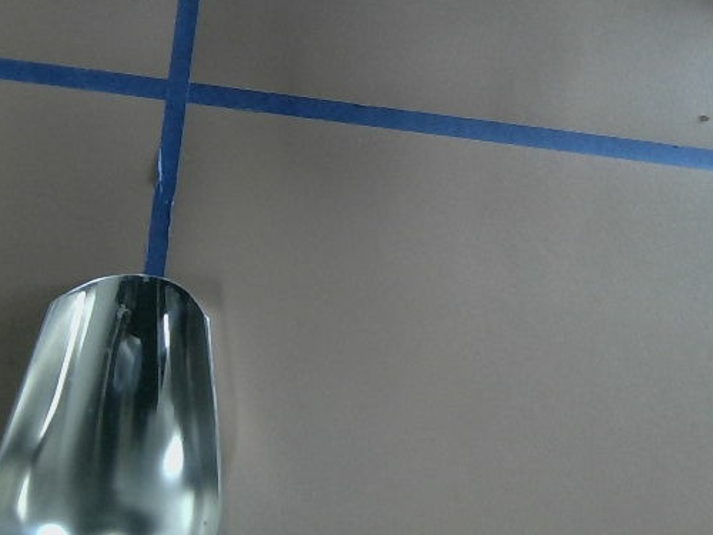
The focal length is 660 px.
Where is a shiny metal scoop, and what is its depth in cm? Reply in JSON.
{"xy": [107, 471], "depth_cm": 28.9}
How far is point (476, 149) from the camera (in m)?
0.324
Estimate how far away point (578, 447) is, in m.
0.326
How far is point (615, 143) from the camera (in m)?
0.327
